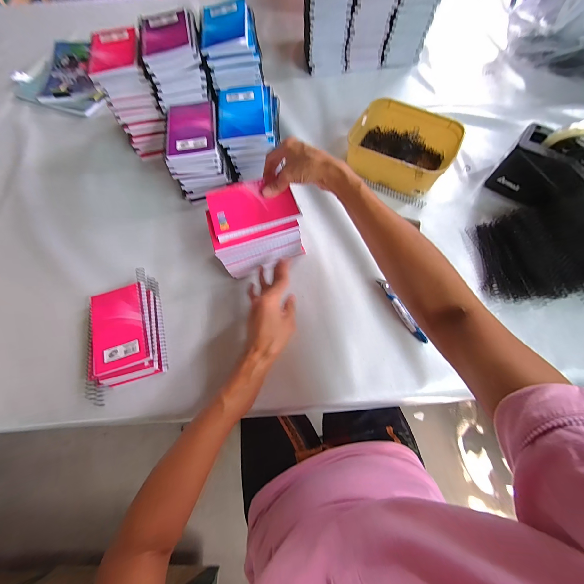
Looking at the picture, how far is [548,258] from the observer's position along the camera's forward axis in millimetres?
408

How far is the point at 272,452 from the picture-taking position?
1.637 ft

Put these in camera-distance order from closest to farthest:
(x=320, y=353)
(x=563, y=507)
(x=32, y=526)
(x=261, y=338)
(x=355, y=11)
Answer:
(x=563, y=507), (x=261, y=338), (x=320, y=353), (x=355, y=11), (x=32, y=526)

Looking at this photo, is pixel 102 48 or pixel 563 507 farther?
pixel 102 48

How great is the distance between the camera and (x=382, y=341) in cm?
40.6

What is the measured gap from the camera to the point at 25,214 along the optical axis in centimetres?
51.4

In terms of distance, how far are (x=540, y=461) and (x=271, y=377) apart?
30.5cm

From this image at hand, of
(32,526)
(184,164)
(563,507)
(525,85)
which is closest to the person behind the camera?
(563,507)

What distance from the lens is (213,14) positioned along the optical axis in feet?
1.590

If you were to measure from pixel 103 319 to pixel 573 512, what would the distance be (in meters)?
0.526

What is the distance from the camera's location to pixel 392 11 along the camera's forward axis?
59.0 centimetres

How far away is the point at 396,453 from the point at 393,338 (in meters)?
0.217

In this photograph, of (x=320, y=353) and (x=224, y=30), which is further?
(x=224, y=30)

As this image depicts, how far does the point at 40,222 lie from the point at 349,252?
61.0cm

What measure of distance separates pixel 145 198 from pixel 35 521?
1.499 m

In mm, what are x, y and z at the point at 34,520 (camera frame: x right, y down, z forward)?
(-1087, 963, 1071)

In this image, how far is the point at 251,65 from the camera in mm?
466

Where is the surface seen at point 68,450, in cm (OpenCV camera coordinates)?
(-96.3, 68.4, 109.3)

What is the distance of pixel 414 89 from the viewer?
664 millimetres

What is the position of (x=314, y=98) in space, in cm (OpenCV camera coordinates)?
(5.7, -49.8, 65.3)

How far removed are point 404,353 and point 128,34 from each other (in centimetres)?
75.8

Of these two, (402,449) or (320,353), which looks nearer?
(320,353)

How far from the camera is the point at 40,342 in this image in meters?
0.420
